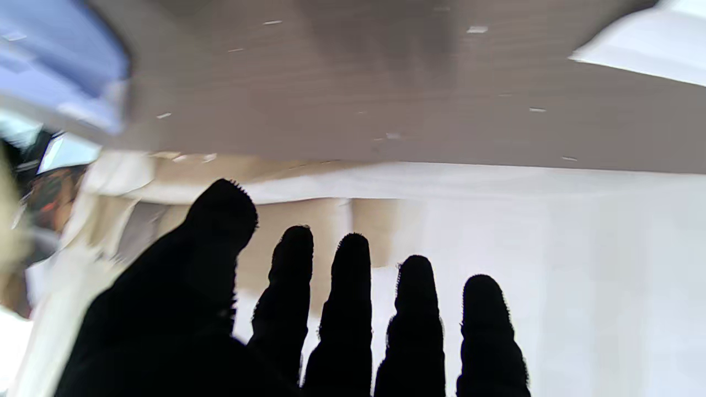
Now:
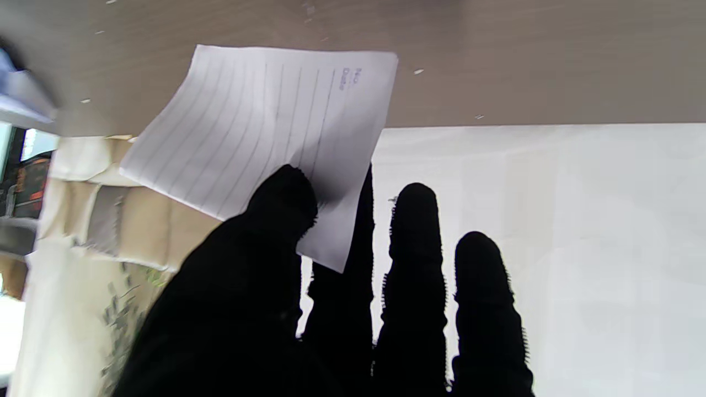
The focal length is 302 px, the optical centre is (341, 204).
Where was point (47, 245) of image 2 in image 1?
[66, 257]
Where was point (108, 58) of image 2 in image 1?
[224, 76]
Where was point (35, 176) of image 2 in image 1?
[48, 189]
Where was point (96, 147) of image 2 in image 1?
[136, 163]
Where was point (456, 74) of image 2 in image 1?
[573, 116]
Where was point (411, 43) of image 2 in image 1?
[549, 83]
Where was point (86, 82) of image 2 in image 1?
[179, 98]
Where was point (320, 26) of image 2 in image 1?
[468, 62]
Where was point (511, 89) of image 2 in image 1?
[619, 134]
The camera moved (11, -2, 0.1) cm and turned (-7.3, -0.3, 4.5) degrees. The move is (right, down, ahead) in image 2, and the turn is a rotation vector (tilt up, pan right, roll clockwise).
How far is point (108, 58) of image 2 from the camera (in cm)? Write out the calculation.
In image 1: (224, 76)
Lens distortion: small
Corrected for the turn = (224, 76) rotated by (7.3, 0.3, -4.5) degrees = (207, 39)
Shift in x = 207 - 108 = 99 px
Pixels from centre = 207 - 341 = -134 px
Depth = (focal length × move right - pixels from centre × move ahead) / shift = (302 × 11 - (-134) × 0.1) / 99 = (3322 - (-13.4)) / 99 = 3335.4 / 99 = 33.7 cm
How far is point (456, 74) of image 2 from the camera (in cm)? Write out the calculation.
In image 1: (573, 116)
Lens distortion: small
Corrected for the turn = (573, 116) rotated by (7.3, 0.3, -4.5) degrees = (578, 52)
Shift in x = 578 - 456 = 122 px
Pixels from centre = 578 - 341 = 237 px
Depth = (focal length × move right - pixels from centre × move ahead) / shift = (302 × 11 - 237 × 0.1) / 122 = (3322 - 23.7) / 122 = 3298.3 / 122 = 27.0 cm
